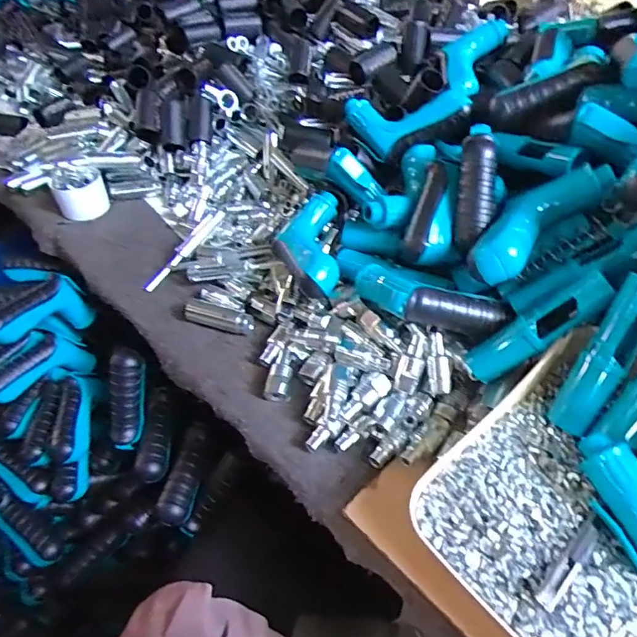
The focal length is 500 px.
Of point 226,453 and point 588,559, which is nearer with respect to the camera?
point 588,559

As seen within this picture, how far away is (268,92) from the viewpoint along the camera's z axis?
0.68 meters

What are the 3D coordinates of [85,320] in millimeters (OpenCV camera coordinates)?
(-312, 3, 662)

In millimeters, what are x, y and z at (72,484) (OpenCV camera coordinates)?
(-302, 203, 610)

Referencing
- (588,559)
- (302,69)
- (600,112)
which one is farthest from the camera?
(302,69)

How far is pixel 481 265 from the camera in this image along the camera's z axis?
0.39 metres

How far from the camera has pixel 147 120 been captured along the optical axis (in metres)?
0.69

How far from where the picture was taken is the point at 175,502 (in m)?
0.53

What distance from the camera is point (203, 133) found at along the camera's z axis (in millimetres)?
691

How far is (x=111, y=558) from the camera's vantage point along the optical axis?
666 mm

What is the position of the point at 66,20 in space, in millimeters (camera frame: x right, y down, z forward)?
(-560, -663, 1094)

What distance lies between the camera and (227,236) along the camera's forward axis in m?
0.62

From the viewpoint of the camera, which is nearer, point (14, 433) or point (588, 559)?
point (588, 559)

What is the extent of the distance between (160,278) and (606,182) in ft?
1.51

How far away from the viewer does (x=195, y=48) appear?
0.76 m

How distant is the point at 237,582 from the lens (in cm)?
55.0

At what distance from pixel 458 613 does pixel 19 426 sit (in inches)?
22.12

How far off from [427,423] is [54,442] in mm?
427

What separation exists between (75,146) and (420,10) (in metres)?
0.56

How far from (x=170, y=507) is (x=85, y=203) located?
0.41 meters

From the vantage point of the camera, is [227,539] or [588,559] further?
[227,539]

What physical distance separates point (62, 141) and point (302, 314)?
0.51 metres

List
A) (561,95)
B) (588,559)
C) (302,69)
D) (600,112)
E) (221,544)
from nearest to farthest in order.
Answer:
(588,559), (600,112), (561,95), (221,544), (302,69)
